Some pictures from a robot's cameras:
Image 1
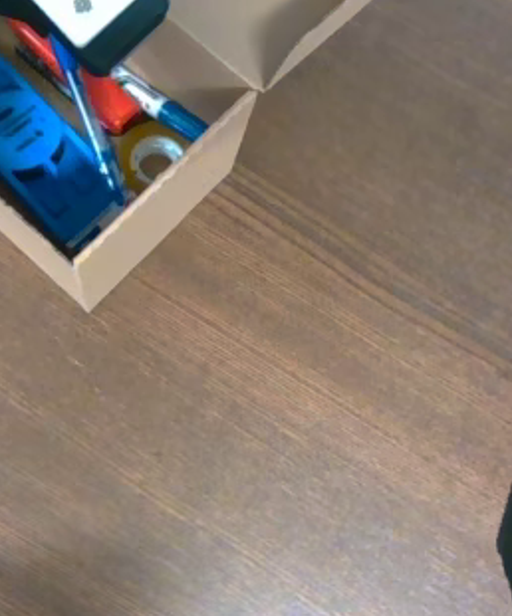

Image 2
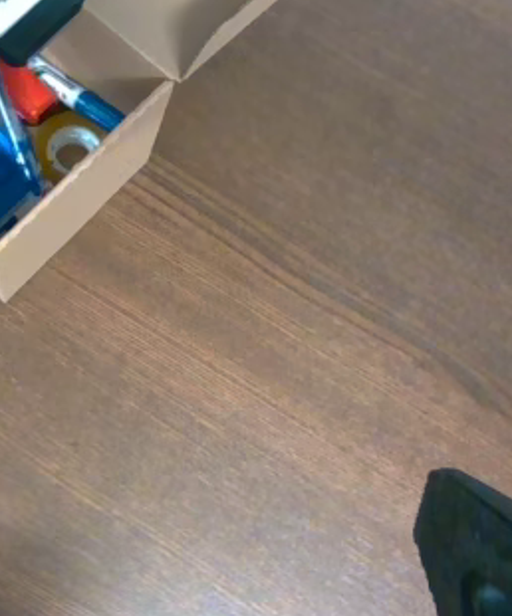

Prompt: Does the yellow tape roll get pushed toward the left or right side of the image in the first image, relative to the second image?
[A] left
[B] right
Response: B

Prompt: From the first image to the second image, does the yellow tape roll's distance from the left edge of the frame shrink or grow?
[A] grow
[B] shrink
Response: B

